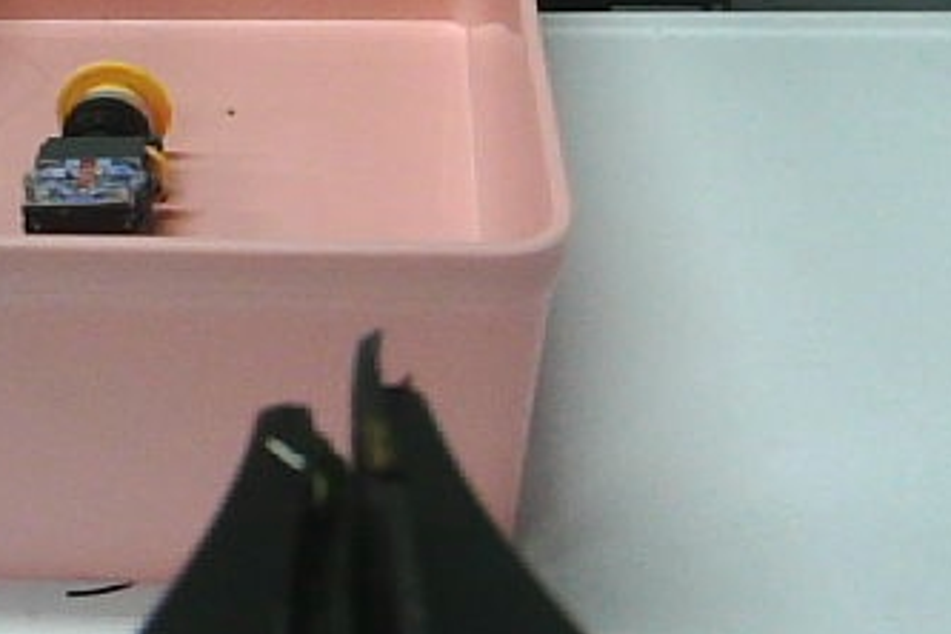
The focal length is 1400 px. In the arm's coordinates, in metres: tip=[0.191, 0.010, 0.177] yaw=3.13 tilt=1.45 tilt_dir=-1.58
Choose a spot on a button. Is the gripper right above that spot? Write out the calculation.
Button: pixel (95, 155)
Going straight down, the gripper lands: below the picture
Gap right in the picture ≈ -0.080 m
Gap up in the picture ≈ 0.290 m
Picture right, in the arm's axes = (cos(yaw), sin(yaw)) = (cos(3.13), sin(3.13)) = (-1.000, 0.012)
Picture up, in the arm's axes = (-sin(yaw), cos(yaw)) = (-0.012, -1.000)
Move = gap right * picture right + gap up * picture up = -0.080 * (-1.000, 0.012) + 0.290 * (-0.012, -1.000) = (0.077, -0.291) m
Goal = tip + move = (0.191, 0.010) + (0.077, -0.291) = (0.268, -0.281) m
Distance to move = sqrt(0.077^2 + (-0.291)^2) = 0.301 m
Lined up (within 0.02 m)? 0.301 >= 0.02, so no
